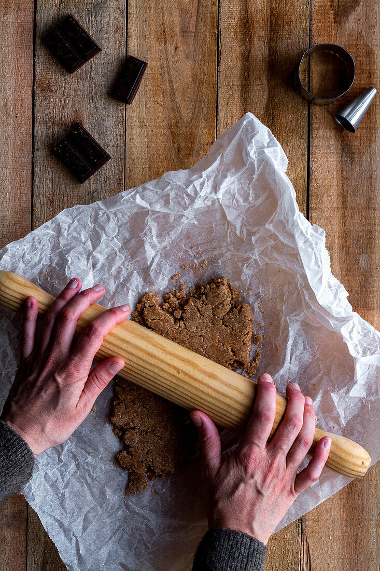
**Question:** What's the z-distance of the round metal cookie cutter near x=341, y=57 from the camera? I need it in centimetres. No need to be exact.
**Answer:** about 64 cm

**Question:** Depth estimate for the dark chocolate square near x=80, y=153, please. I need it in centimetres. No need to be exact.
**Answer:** about 63 cm

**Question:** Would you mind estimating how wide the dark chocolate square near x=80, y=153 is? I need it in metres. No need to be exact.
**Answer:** about 0.04 m

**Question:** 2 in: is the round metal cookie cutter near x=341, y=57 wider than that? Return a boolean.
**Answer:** true

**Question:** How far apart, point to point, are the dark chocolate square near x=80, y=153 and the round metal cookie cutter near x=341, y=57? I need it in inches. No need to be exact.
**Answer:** about 12 in

